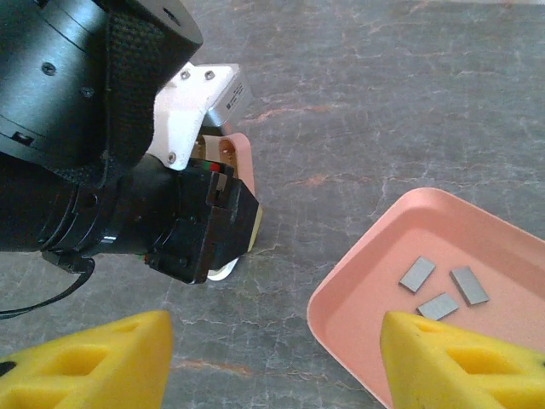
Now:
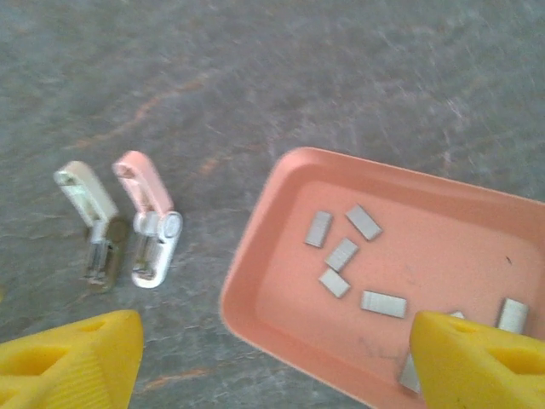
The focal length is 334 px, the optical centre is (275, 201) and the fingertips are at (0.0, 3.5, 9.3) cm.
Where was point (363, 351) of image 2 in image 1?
out of view
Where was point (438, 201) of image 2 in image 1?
out of view
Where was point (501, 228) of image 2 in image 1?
out of view
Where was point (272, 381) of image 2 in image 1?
out of view
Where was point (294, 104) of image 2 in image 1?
[417, 156]
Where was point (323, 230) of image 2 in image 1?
[422, 277]
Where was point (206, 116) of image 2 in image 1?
[326, 138]
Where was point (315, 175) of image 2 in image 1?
[428, 223]
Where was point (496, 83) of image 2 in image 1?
out of view
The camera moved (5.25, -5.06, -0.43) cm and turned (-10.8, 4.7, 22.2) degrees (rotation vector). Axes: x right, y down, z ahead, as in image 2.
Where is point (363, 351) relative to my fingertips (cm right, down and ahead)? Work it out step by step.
Match in image 1: out of view, so can't triangulate
Estimated depth ≈ 21.5 cm
Right of the camera = (x − centre x) × depth / focal length = (363 − 275) × 21.5 / 334 = 5.7 cm
Down from the camera = (y − centre y) × depth / focal length = (351 − 201) × 21.5 / 334 = 9.7 cm
From the fingertips = (right, down, depth) − fingertips = (5.7, 9.7, 21.5) − (0.0, 3.5, 9.3) = (5.7, 6.2, 12.2) cm
If I closed now, would that point be between the fingertips? no
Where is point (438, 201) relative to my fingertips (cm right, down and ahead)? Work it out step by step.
Match in image 1: out of view, so can't triangulate
Estimated depth ≈ 21.5 cm
Right of the camera = (x − centre x) × depth / focal length = (438 − 275) × 21.5 / 334 = 10.5 cm
Down from the camera = (y − centre y) × depth / focal length = (201 − 201) × 21.5 / 334 = 0.0 cm
From the fingertips = (right, down, depth) − fingertips = (10.5, 0.0, 21.5) − (0.0, 3.5, 9.3) = (10.5, -3.5, 12.2) cm
If I closed now, would that point be between the fingertips? no
